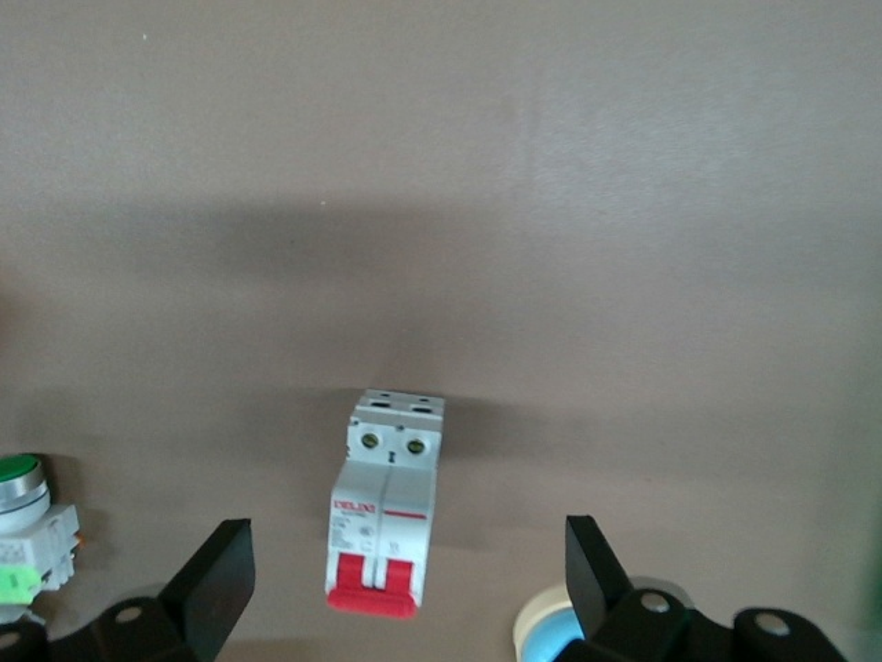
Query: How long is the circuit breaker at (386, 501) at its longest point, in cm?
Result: 8.9 centimetres.
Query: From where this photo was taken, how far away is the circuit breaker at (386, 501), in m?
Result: 0.190 metres.
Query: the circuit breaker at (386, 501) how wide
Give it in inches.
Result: 1.5 inches.
